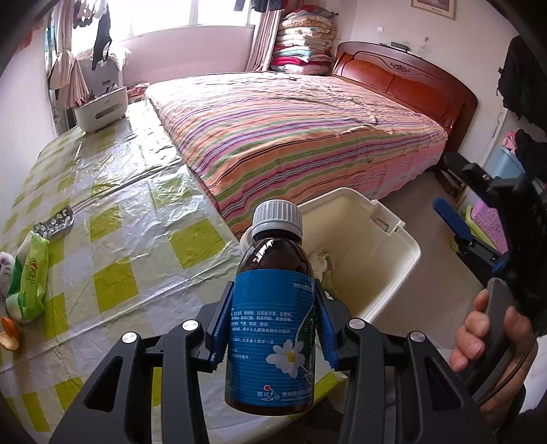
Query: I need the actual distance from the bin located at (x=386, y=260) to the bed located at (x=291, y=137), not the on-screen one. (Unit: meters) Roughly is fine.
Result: 0.32
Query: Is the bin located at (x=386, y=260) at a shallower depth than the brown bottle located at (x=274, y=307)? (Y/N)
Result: N
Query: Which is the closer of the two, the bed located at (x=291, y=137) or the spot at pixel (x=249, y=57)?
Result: bed located at (x=291, y=137)
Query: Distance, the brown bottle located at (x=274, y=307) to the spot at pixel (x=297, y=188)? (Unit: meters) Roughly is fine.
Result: 0.42
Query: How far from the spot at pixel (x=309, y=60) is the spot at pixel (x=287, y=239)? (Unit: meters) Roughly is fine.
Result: 2.64
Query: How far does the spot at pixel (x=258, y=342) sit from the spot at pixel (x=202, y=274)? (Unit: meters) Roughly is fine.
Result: 0.14
